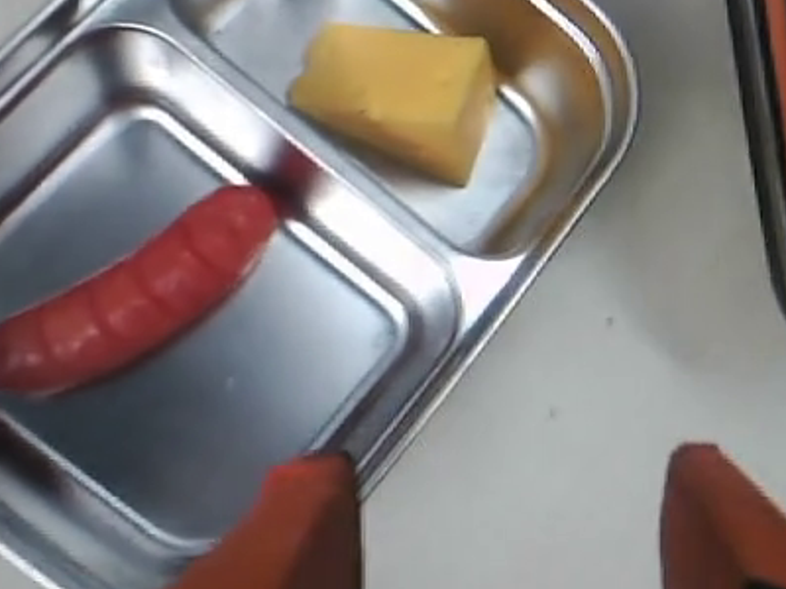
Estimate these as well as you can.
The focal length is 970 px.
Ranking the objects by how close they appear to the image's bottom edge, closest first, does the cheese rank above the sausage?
no
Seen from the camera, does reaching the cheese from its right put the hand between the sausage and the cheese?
no
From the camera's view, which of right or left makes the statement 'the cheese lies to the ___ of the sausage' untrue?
left
